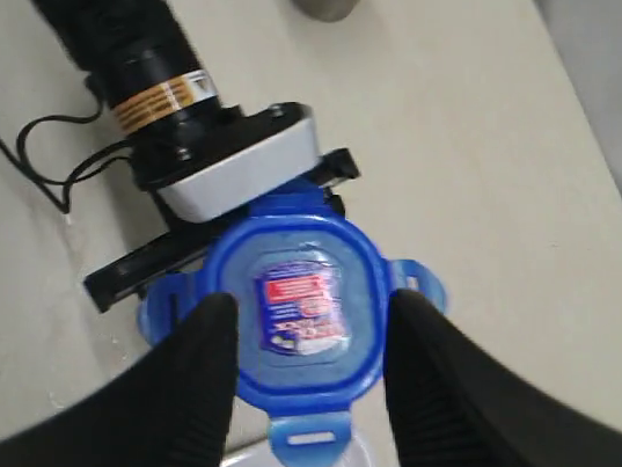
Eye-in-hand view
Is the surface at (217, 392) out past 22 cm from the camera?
no
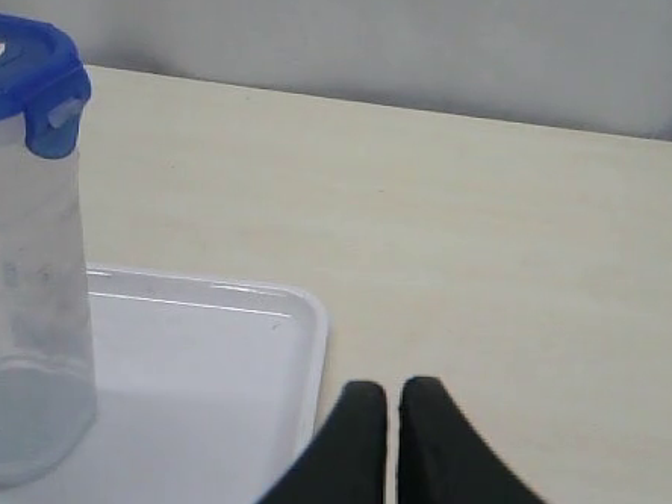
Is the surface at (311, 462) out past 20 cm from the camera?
no
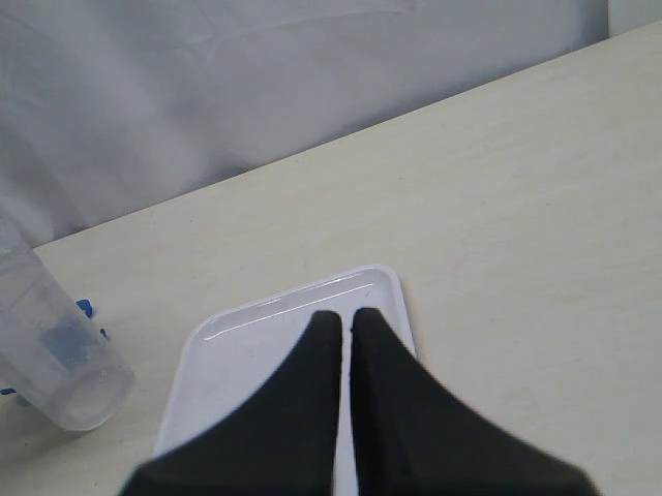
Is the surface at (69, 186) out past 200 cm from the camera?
no
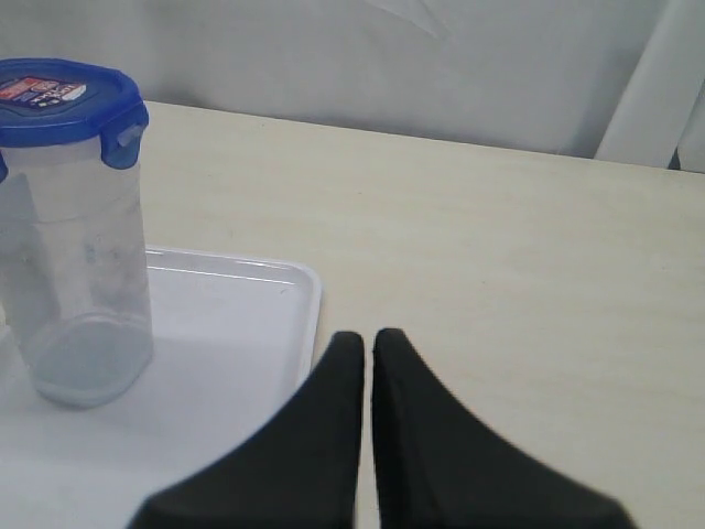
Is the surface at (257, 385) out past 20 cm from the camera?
yes
